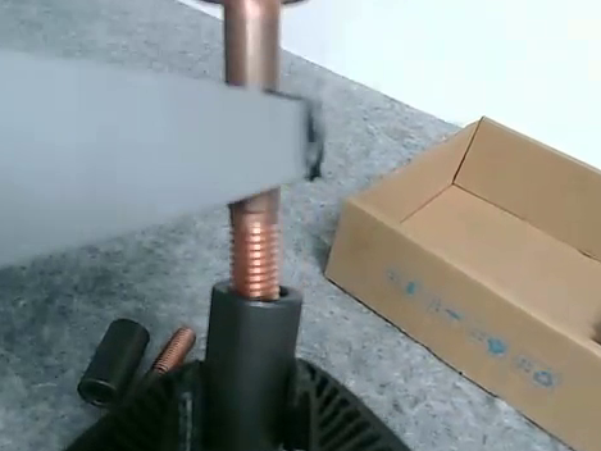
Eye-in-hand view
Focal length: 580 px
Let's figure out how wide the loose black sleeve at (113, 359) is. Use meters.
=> Best guess: 0.018 m.
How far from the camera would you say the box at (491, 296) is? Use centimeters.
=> That's 24.0 cm.
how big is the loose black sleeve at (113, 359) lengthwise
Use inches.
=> It's about 1.5 in long.
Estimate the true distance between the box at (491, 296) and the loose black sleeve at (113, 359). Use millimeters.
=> My estimate is 156 mm.
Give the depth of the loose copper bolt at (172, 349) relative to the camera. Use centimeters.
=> About 24.6 cm from the camera.
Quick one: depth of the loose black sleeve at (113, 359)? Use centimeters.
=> About 22.9 cm from the camera.
